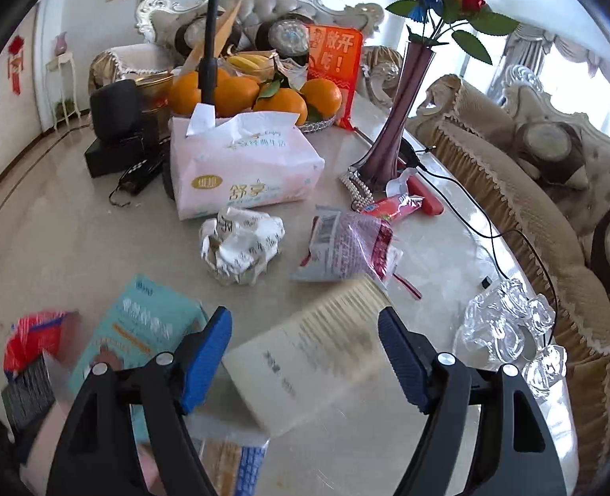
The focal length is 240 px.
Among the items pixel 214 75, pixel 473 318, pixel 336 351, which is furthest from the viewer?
pixel 214 75

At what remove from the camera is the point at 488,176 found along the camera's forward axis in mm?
614

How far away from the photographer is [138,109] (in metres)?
0.238

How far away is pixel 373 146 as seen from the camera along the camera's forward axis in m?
0.277

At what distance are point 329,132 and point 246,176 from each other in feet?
0.907

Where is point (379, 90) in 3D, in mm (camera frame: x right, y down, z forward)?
(351, -741, 935)

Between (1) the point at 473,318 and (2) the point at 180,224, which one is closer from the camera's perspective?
(1) the point at 473,318

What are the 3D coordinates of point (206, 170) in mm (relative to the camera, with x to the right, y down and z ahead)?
(-76, -60, 170)

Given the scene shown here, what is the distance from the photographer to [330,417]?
0.123m

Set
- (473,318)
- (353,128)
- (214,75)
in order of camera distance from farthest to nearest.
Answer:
(353,128)
(214,75)
(473,318)

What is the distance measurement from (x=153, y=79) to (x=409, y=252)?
17.69 inches

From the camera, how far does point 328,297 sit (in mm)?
129

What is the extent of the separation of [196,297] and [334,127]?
40.1cm

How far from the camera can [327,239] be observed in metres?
0.179

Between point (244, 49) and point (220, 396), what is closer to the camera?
point (220, 396)

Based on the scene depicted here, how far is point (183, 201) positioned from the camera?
176 millimetres

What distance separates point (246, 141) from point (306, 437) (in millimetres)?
217

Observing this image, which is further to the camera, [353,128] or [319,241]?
[353,128]

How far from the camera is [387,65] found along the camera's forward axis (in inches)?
32.91

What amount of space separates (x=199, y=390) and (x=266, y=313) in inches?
3.84

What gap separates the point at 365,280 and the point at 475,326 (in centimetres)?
11.6

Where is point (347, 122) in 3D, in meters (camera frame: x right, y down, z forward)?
(0.083, -0.247, 0.431)

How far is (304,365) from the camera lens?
0.336ft
